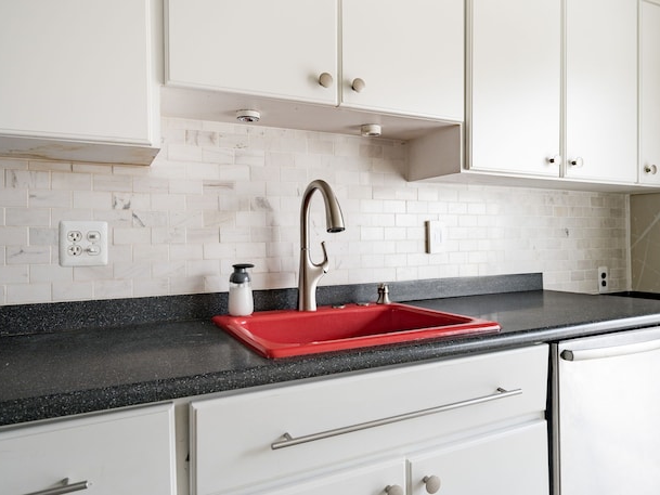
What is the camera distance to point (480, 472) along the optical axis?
1099mm

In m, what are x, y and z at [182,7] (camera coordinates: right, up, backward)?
(-0.35, 0.57, -1.10)

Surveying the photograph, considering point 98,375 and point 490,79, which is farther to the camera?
point 490,79

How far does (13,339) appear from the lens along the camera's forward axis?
1149mm

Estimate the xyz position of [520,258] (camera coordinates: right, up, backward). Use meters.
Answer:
(0.84, -0.05, -2.03)

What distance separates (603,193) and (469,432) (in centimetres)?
170

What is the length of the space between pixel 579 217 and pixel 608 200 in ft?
0.78

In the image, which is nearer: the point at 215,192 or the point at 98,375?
the point at 98,375

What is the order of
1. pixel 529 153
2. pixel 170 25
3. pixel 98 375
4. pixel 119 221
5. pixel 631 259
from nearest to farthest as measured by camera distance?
pixel 98 375, pixel 170 25, pixel 119 221, pixel 529 153, pixel 631 259

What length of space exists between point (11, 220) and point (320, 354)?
0.90 m

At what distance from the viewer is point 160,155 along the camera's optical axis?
4.49ft

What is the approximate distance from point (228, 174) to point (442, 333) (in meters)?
0.82

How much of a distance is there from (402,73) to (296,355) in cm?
90

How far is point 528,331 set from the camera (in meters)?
1.18

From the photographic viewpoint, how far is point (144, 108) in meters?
1.05

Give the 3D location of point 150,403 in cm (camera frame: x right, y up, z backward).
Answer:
(-31, -27, -81)

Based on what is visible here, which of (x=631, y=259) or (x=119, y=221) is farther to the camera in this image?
(x=631, y=259)

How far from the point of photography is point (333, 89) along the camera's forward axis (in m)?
1.27

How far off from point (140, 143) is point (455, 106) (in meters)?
0.95

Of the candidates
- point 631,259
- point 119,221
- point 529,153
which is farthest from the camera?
point 631,259

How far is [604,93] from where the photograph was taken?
1.77 metres

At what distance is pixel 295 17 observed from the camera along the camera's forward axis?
122cm

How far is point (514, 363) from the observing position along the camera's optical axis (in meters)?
1.16
